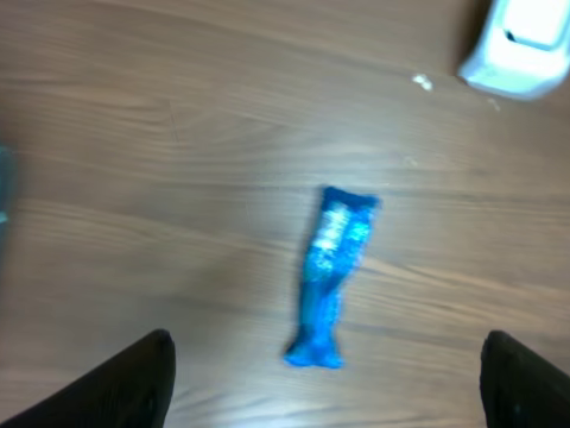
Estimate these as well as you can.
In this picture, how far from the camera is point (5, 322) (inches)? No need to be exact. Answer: 16 inches
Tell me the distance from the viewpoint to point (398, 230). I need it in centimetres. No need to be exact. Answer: 42 centimetres
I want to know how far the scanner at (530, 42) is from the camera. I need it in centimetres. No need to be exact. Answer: 36 centimetres
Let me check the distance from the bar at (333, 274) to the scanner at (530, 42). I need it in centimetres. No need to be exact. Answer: 30 centimetres
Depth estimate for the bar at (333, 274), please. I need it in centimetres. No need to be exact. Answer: 38 centimetres
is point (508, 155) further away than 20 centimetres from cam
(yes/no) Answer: yes
